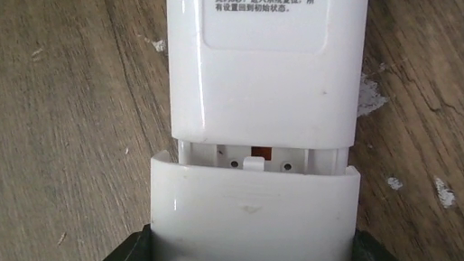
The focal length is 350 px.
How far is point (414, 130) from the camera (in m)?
0.121
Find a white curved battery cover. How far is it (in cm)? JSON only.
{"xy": [255, 208], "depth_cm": 8.9}
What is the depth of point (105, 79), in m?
0.139
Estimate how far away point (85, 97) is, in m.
0.139
